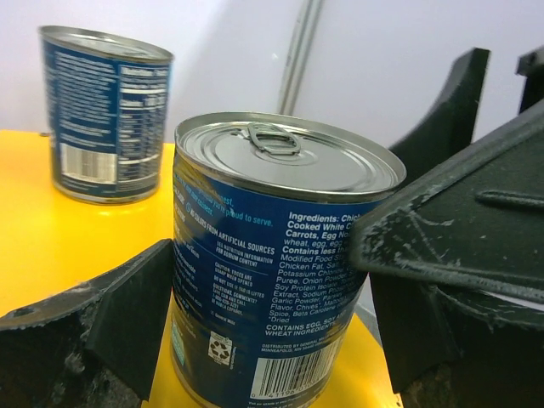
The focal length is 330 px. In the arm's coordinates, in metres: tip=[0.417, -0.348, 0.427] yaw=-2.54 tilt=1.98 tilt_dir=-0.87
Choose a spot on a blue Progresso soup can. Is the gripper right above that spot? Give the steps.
Blue Progresso soup can: pixel (106, 80)
Where the gripper would land: (271, 246)
Error right in the image ≈ -0.115 m
Error up in the image ≈ 0.099 m
Image right, in the arm's axes = (cos(yaw), sin(yaw)) = (cos(-2.54), sin(-2.54)) = (-0.824, -0.566)
Image up, in the arm's axes = (-sin(yaw), cos(yaw)) = (0.566, -0.824)
Move = error right × image right + error up × image up = -0.115 × (-0.824, -0.566) + 0.099 × (0.566, -0.824) = (0.151, -0.016) m
New position = tip + move = (0.417, -0.348) + (0.151, -0.016) = (0.568, -0.364) m
Distance to move = √(0.151² + (-0.016)²) = 0.152 m
Lined up (within 0.02 m)? 0.152 ≥ 0.02, so no
